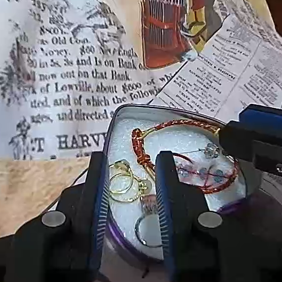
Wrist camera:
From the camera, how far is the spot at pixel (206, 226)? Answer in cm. I'd say 8.2 centimetres.
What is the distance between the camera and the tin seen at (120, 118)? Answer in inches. The camera is 7.4 inches from the tin seen at (120, 118).
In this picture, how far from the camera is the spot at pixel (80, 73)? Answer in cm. About 21.8 centimetres.
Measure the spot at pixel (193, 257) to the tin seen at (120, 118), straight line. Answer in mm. Somewhere around 123 millimetres.
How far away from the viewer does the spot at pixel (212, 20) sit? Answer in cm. Its depth is about 30.5 centimetres.
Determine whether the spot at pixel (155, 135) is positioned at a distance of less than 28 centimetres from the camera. Yes.
